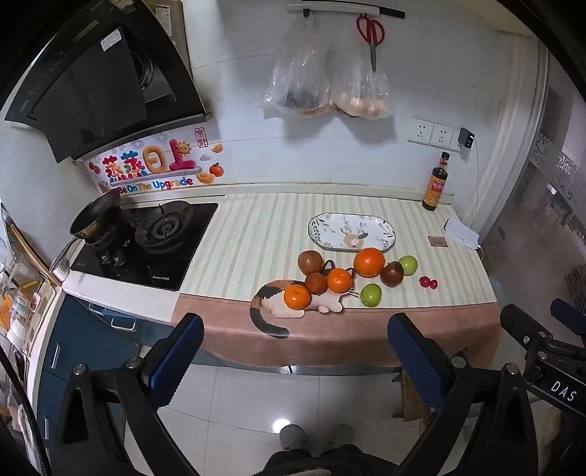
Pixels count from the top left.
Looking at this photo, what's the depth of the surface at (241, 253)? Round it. 67 centimeters from the camera.
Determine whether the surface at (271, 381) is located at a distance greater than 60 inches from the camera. No.
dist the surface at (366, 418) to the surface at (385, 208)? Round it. Best guess: 105 centimeters.
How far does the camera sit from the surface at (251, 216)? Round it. Estimated at 78 centimeters.
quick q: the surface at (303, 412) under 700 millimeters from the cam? No.
